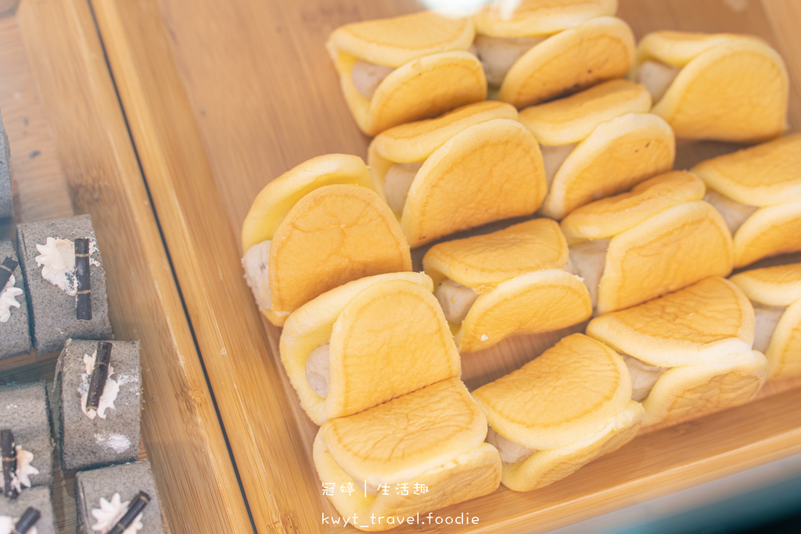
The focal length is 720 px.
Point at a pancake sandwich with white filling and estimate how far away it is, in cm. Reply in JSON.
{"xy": [688, 351], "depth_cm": 34.9}
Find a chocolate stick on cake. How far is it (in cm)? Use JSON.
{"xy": [82, 280], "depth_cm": 32.2}
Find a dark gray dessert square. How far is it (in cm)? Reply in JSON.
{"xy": [62, 295], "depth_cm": 32.3}
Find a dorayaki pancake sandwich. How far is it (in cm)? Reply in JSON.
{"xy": [366, 344], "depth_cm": 33.1}
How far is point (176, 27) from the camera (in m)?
0.40
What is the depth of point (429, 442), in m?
0.32
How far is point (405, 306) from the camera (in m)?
0.33
